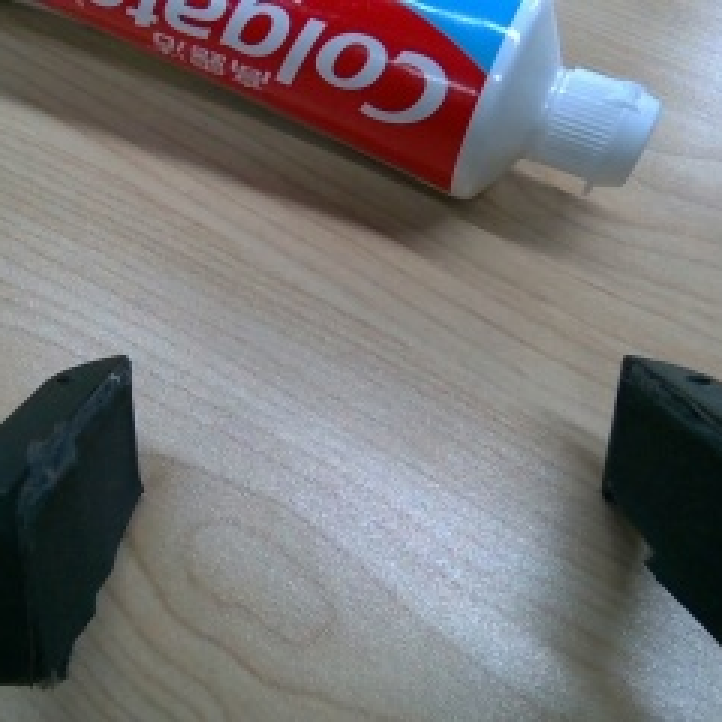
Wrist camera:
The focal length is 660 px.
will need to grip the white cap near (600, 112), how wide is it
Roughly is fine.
2cm

